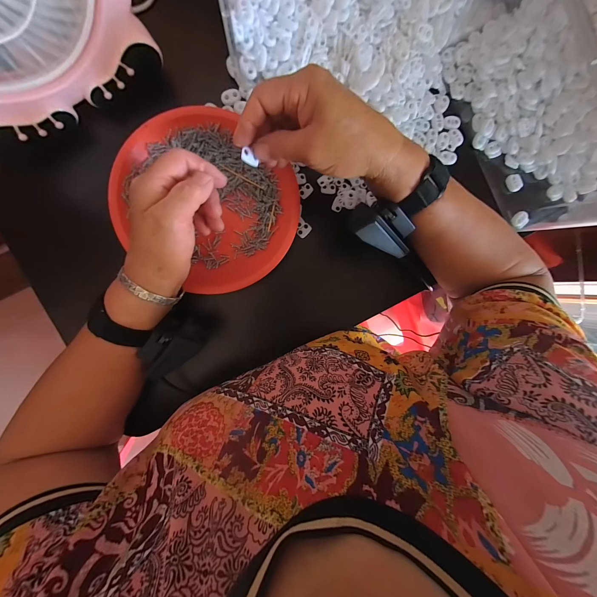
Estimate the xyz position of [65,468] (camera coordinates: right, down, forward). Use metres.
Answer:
(-0.218, 0.158, 0.239)

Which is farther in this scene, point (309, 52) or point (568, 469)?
point (309, 52)

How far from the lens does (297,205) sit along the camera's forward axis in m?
0.290

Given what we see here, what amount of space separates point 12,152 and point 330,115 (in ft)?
1.107

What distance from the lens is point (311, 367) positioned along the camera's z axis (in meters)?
0.246

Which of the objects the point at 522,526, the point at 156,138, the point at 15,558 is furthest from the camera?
the point at 156,138

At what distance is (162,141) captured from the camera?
0.278 m

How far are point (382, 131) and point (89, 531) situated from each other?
36.9 centimetres

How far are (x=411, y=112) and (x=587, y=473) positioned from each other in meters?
0.369

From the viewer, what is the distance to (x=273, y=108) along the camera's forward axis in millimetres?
203

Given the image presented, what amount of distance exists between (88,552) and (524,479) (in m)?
0.278

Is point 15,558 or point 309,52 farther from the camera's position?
point 309,52

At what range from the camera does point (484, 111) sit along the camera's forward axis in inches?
12.79

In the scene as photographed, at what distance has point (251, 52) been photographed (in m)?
0.268

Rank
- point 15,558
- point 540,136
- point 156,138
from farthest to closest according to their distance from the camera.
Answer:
1. point 540,136
2. point 156,138
3. point 15,558

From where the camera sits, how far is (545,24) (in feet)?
0.972

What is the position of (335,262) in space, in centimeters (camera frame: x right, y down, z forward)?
(5.7, -5.6, 39.9)

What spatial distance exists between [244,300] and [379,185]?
0.835ft

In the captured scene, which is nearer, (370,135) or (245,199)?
(370,135)

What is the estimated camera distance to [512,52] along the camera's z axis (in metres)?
0.304

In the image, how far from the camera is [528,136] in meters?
0.321

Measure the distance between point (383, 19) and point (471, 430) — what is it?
407 mm

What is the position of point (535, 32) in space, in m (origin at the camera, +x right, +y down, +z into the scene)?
(0.278, -0.312, 0.300)
